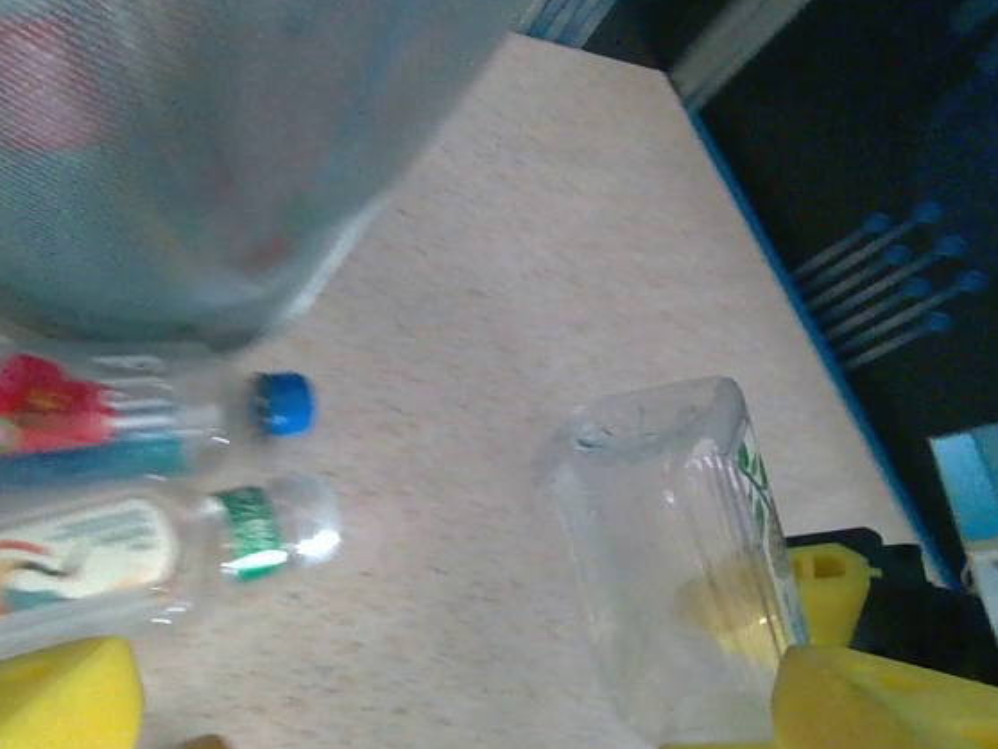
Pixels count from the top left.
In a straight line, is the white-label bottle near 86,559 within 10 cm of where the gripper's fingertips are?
No.

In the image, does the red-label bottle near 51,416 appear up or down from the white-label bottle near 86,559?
Up.

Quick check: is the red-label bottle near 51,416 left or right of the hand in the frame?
Left.

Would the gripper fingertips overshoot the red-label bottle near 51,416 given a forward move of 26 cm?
Yes.

